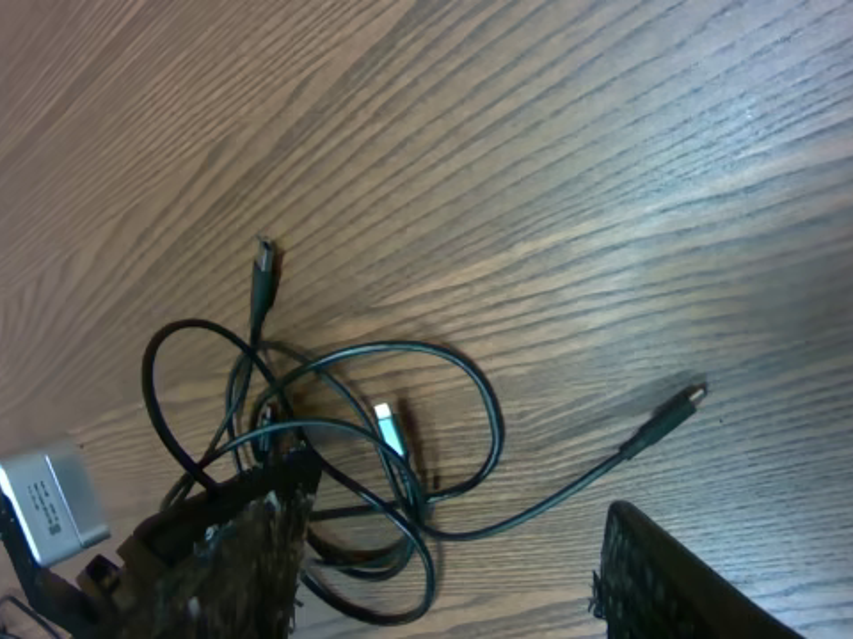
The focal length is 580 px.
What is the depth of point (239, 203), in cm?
32.9
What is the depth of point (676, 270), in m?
0.227
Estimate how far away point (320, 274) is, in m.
0.311
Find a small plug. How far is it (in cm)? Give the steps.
Pixel: (679, 409)
Endpoints: (620, 455), (706, 386)
Size in the image = sqrt((706 - 620)^2 + (455 - 386)^2) = 110 px
Actual size: about 4.7 cm
Distance = focal length * actual size / size in the image = 580 * 4.7 / 110 = 24.8 cm
